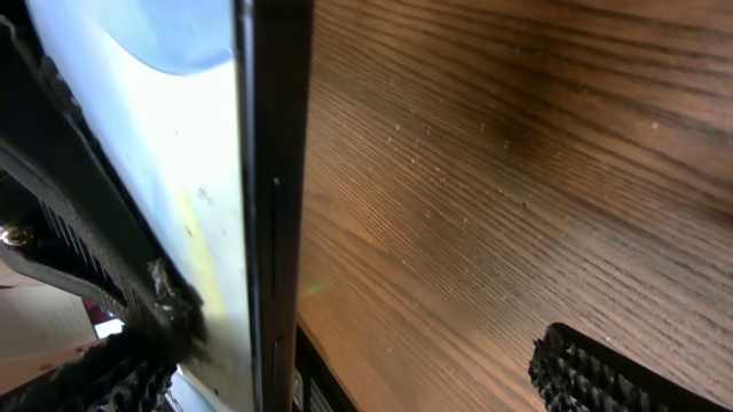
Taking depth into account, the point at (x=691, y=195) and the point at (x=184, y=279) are 129 mm apart.
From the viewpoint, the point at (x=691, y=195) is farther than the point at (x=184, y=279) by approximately 33 mm.
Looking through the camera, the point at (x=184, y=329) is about 72 mm away.
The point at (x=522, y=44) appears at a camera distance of 129 mm.
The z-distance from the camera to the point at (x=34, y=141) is 69 mm.
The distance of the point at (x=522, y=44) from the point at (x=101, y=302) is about 147 mm.
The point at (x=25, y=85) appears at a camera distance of 72 mm.
